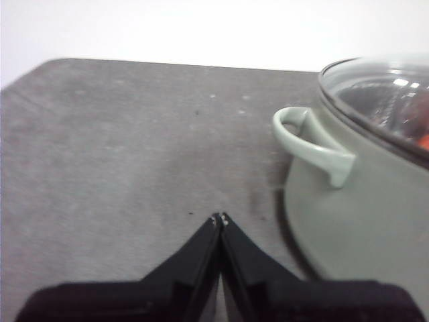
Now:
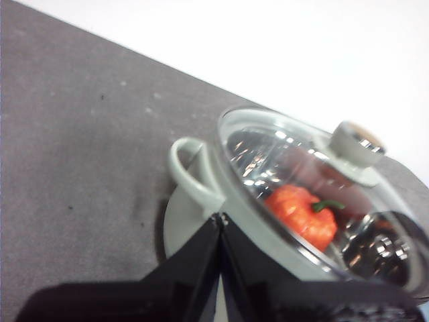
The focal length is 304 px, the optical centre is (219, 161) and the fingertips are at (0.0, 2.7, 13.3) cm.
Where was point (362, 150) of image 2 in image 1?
out of view
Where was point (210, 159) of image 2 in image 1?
[322, 121]
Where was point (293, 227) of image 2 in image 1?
out of view
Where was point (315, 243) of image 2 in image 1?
out of view
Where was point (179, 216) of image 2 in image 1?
[302, 195]
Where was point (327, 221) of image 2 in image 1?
out of view
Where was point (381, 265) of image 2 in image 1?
out of view
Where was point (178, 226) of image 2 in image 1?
[305, 207]
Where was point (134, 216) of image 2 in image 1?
[253, 211]
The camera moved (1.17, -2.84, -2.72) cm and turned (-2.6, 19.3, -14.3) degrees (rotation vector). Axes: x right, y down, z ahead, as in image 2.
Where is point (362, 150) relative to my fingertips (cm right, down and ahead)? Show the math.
Same point in image 1: out of view, so can't triangulate
Depth by eye ≈ 25.5 cm
Right of the camera = (x - centre x) · depth / focal length = (362 - 219) · 25.5 / 304 = 12.0 cm
Down from the camera = (y - centre y) · depth / focal length = (150 - 161) · 25.5 / 304 = -0.9 cm
Offset = (right, down, depth) - fingertips = (12.0, -0.9, 25.5) - (0.0, 2.7, 13.3) = (12.0, -3.6, 12.2) cm
Between the fingers? no
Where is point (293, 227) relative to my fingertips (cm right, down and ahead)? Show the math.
Same point in image 1: out of view, so can't triangulate
Depth by eye ≈ 28.8 cm
Right of the camera = (x - centre x) · depth / focal length = (293 - 219) · 28.8 / 304 = 7.0 cm
Down from the camera = (y - centre y) · depth / focal length = (227 - 161) · 28.8 / 304 = 6.3 cm
Offset = (right, down, depth) - fingertips = (7.0, 6.3, 28.8) - (0.0, 2.7, 13.3) = (7.0, 3.6, 15.5) cm
Between the fingers? no
